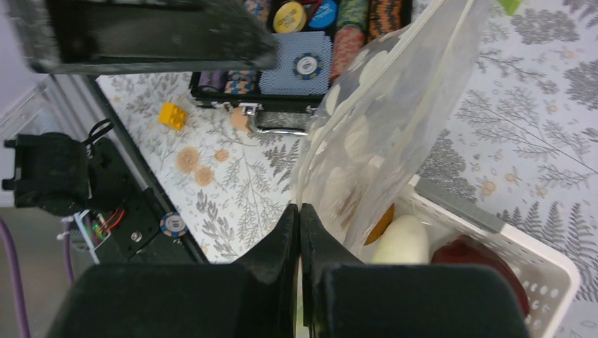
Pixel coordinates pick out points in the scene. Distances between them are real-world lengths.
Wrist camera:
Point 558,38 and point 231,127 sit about 43 cm from each other.
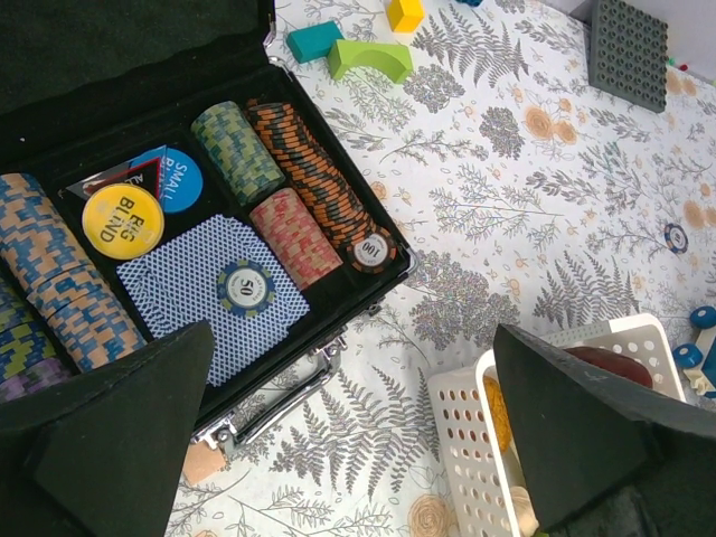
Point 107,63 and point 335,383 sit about 27 cm from each other.
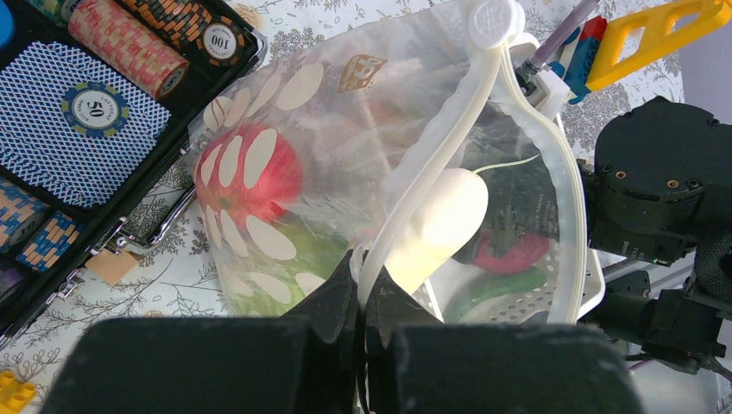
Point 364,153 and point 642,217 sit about 17 cm from each other.
